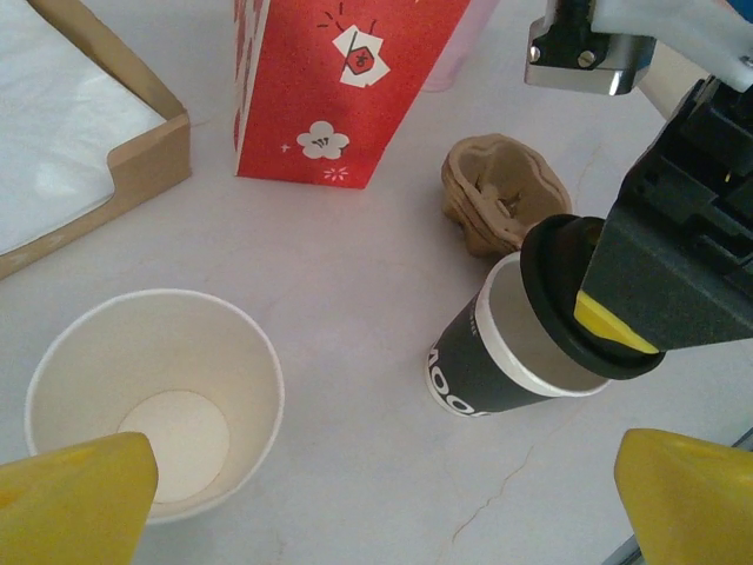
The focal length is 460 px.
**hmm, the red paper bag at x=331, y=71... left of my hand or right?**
Left.

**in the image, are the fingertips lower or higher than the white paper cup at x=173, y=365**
Lower.

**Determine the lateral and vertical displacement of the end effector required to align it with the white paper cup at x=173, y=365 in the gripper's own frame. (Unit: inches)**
4.3 inches to the left / 2.9 inches down.

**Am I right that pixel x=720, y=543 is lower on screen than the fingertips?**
Yes.

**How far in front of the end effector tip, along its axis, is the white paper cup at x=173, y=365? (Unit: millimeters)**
130 millimeters.

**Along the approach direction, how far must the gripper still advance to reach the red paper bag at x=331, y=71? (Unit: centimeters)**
24.3 centimeters.

